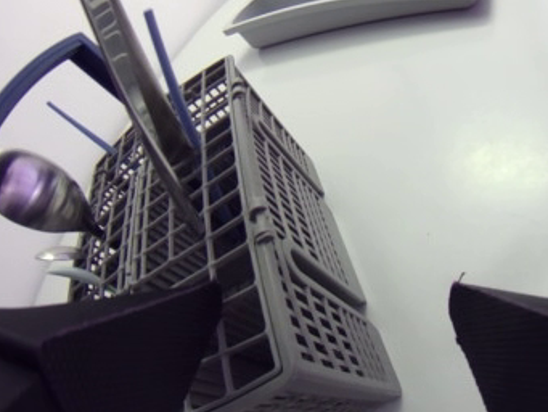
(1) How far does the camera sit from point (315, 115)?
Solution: Looks like 34.4 cm.
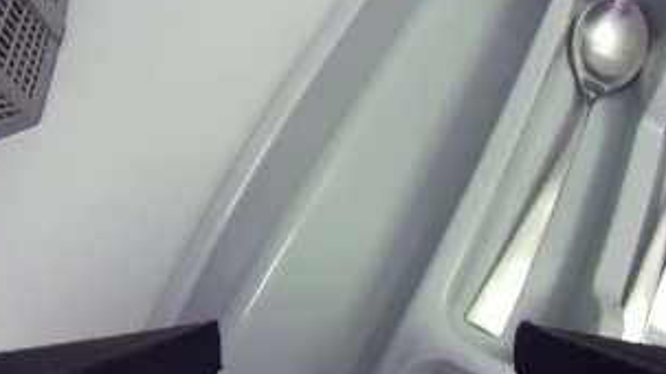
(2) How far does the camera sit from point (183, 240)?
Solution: Looks like 23.4 cm.
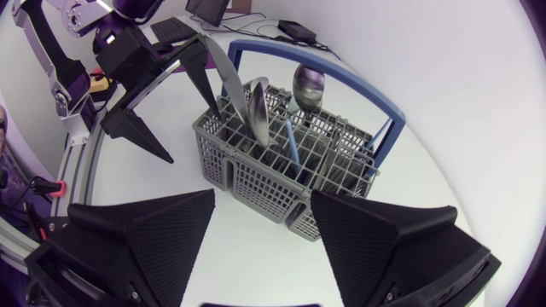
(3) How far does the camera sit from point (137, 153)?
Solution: Looks like 31.5 cm.
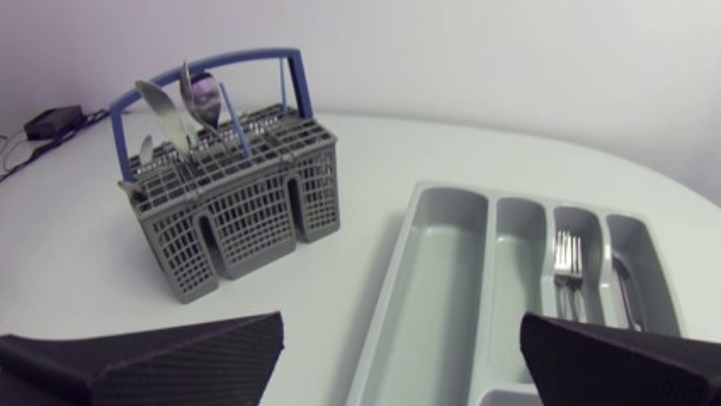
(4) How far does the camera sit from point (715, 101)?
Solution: Looks like 50.7 cm.
